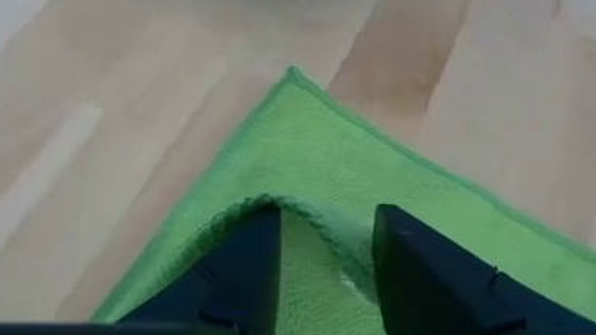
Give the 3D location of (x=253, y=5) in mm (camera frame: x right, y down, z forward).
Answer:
(-23, -84, 257)

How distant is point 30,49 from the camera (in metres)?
0.226

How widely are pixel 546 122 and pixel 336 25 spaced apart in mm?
118

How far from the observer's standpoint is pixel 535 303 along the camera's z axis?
2.59 inches

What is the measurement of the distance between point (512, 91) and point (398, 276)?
8.15 inches

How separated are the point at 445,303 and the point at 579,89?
0.810 feet

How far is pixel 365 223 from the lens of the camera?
22.0cm

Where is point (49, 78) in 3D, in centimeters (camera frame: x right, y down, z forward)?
(-11.2, -4.0, 22.2)

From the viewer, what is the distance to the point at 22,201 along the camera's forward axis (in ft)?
0.653

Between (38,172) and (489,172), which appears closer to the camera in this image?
(38,172)

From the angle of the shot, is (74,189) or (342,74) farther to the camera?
(342,74)

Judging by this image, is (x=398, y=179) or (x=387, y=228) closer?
(x=387, y=228)

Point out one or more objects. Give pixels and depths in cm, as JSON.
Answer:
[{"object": "green towel", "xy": [303, 226], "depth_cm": 21.4}]

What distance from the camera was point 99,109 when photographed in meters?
0.220

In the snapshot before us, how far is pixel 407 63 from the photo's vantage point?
0.847ft

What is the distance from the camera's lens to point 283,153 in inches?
8.91

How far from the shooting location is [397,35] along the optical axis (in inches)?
10.42

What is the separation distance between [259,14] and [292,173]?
0.089 metres
